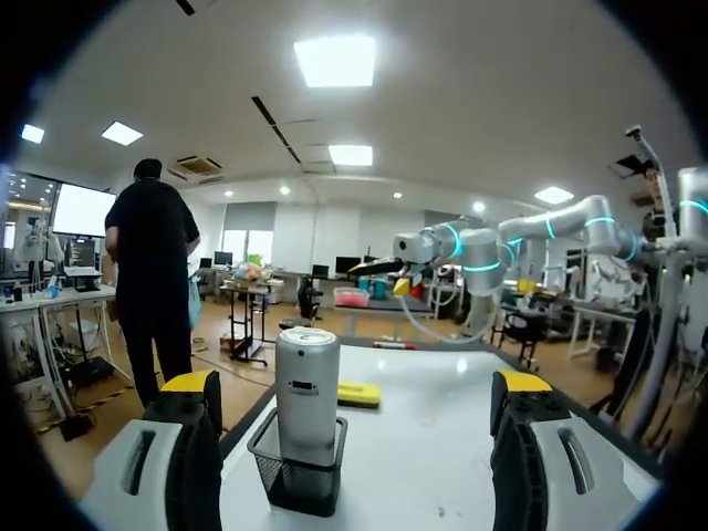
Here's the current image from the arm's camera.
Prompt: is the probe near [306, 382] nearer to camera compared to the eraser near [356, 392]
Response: Yes.

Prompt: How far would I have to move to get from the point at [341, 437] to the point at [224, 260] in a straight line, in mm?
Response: 5536

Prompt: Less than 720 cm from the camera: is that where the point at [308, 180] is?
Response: Yes.

